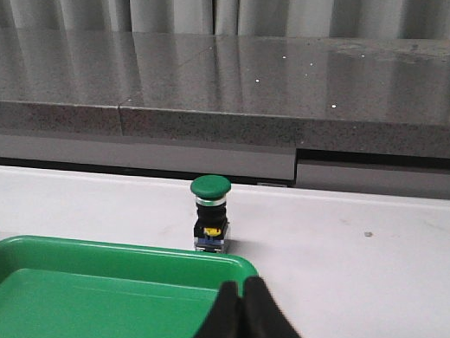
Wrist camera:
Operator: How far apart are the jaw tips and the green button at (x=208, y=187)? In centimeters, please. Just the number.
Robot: 28.0
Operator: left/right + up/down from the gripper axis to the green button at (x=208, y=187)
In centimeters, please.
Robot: left: 3.2, down: 6.0
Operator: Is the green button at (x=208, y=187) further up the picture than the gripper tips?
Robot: yes
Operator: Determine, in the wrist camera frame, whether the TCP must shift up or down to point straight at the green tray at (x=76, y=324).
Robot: down
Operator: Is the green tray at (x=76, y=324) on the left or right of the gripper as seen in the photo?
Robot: left
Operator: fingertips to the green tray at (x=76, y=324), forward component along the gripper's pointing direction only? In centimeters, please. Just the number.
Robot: 18.9
